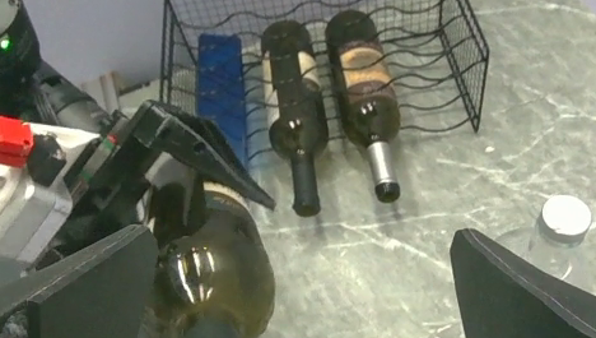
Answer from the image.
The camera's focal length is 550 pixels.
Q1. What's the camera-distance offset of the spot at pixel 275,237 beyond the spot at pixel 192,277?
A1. About 15.9 inches.

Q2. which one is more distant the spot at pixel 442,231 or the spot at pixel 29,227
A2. The spot at pixel 442,231.

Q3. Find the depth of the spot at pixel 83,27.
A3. About 31.0 inches.

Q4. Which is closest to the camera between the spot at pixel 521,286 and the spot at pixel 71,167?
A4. The spot at pixel 521,286.

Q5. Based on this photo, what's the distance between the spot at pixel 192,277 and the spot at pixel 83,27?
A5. About 24.8 inches.

